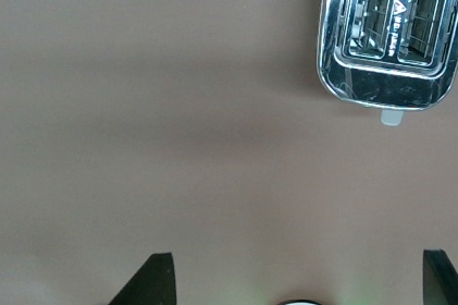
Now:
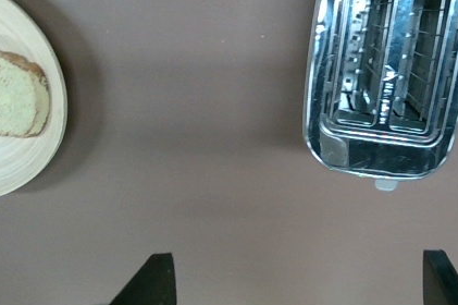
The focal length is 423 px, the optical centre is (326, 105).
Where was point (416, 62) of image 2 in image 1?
[420, 6]
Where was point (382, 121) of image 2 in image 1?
[391, 53]
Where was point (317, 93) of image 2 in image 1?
[331, 25]
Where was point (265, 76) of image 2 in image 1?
[275, 23]
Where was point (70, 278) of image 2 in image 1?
[86, 217]
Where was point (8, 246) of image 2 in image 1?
[27, 187]
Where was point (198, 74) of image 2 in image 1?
[210, 20]
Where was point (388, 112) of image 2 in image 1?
[396, 46]
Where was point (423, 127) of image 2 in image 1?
[429, 61]
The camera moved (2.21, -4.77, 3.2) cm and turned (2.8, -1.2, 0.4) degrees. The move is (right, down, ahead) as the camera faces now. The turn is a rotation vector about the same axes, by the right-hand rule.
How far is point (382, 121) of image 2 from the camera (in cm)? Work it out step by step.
In image 1: (391, 53)
Lens distortion: small
Corrected for the turn = (391, 53) rotated by (-2.8, 1.2, -0.4) degrees = (399, 73)
Parallax in y = 73 - 121 = -48 px
Pixels from centre = 73 - 105 = -32 px
Depth = (focal length · move down - pixels from centre · move ahead) / parallax = (423 · (-4.77) - (-32) · 3.2) / (-48) = (-2017.71 - (-102.4)) / (-48) = -1915.31 / (-48) = 39.9 cm
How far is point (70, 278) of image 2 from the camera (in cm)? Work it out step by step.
In image 1: (86, 217)
Lens distortion: small
Corrected for the turn = (86, 217) rotated by (-2.8, 1.2, -0.4) degrees = (95, 240)
Parallax in y = 240 - 278 = -38 px
Pixels from centre = 240 - 105 = 135 px
Depth = (focal length · move down - pixels from centre · move ahead) / parallax = (423 · (-4.77) - 135 · 3.2) / (-38) = (-2017.71 - 432) / (-38) = -2449.71 / (-38) = 64.5 cm
